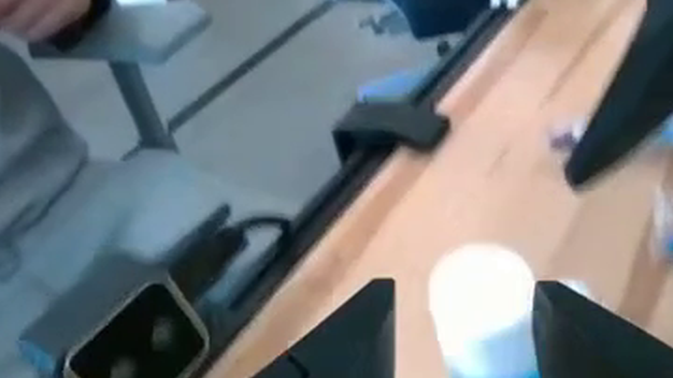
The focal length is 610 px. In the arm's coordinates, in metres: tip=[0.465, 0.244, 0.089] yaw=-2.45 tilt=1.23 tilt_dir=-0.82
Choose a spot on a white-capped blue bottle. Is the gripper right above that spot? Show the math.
White-capped blue bottle: at (479, 281)
Spot straight below the gripper: (479, 376)
Gap right in the picture ≈ 0.002 m
Gap up in the picture ≈ 0.015 m
Picture right, in the arm's axes = (cos(yaw), sin(yaw)) = (cos(-2.45), sin(-2.45)) = (-0.770, -0.638)
Picture up, in the arm's axes = (-sin(yaw), cos(yaw)) = (0.638, -0.770)
Move = gap right * picture right + gap up * picture up = 0.002 * (-0.770, -0.638) + 0.015 * (0.638, -0.770) = (0.008, -0.013) m
Goal = tip + move = (0.465, 0.244) + (0.008, -0.013) = (0.473, 0.231) m
Distance to move = sqrt(0.008^2 + (-0.013)^2) = 0.015 m
Lined up (within 0.02 m)? 0.015 < 0.02, so yes
